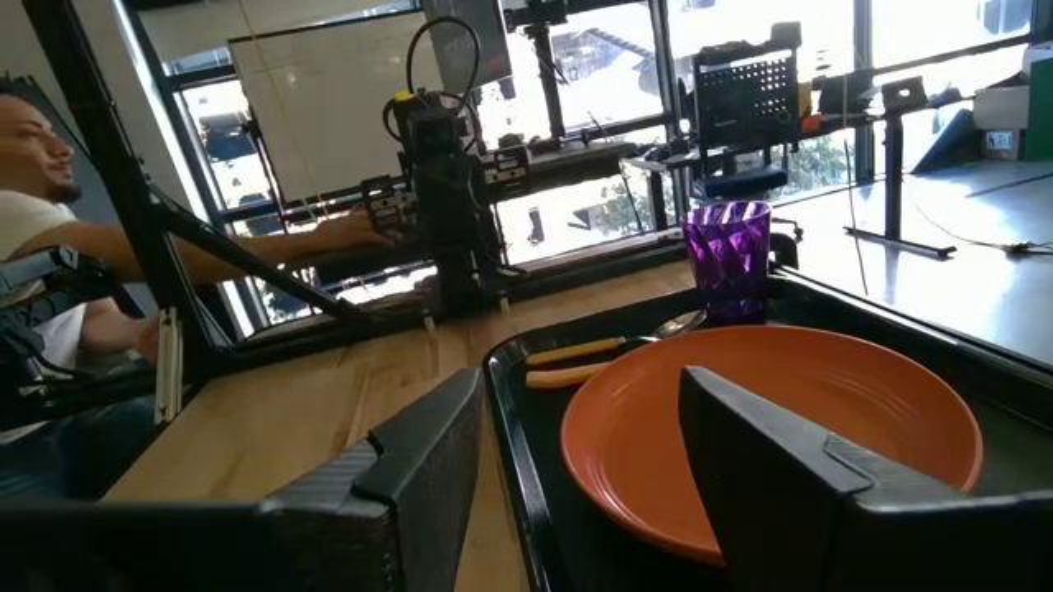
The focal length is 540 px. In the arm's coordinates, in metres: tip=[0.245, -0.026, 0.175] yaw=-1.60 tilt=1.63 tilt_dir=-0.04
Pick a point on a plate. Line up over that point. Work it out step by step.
Plate: pixel (843, 380)
Where the gripper would land: below the picture
Offset right in the picture ≈ 0.187 m
Offset up in the picture ≈ 0.260 m
Picture right, in the arm's axes = (cos(yaw), sin(yaw)) = (cos(-1.60), sin(-1.60)) = (-0.029, -1.000)
Picture up, in the arm's axes = (-sin(yaw), cos(yaw)) = (1.000, -0.029)
Move = offset right × picture right + offset up × picture up = 0.187 × (-0.029, -1.000) + 0.260 × (1.000, -0.029) = (0.255, -0.195) m
Target = tip + move = (0.245, -0.026) + (0.255, -0.195) = (0.500, -0.221) m
Length of the move = √(0.255² + (-0.195)²) = 0.321 m
Lined up before moving (within 0.02 m)? 0.321 ≥ 0.02, so no
